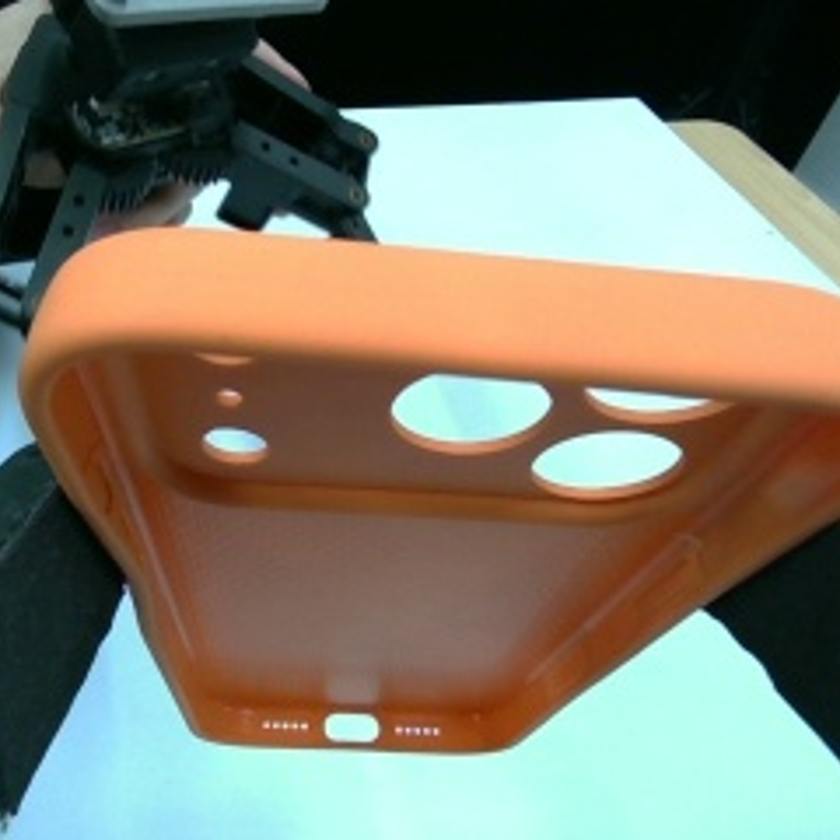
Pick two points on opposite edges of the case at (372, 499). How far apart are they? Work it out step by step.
Actual size ~ 7.0 cm
Edge pixels: (55, 472), (805, 536)
Size in pixels = sqrt((805 - 55)**2 + (536 - 472)**2) = 753 px
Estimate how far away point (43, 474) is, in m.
0.080
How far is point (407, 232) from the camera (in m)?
0.476
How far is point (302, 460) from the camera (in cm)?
7.9
